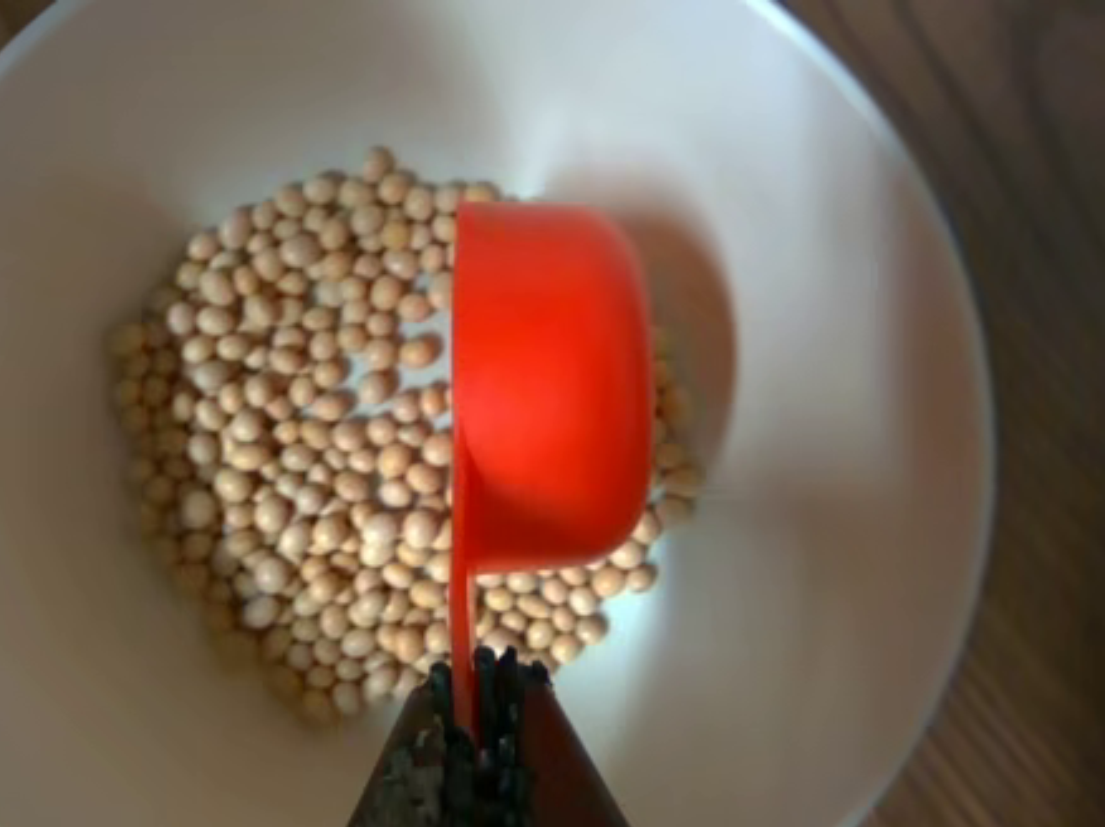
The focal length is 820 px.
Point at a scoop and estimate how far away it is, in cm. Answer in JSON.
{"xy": [551, 303], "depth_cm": 11.6}
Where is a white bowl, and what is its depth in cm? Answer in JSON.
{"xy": [669, 112], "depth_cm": 13.8}
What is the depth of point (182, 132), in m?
0.145
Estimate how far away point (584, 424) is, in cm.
11.3
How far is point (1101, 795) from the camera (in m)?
0.227
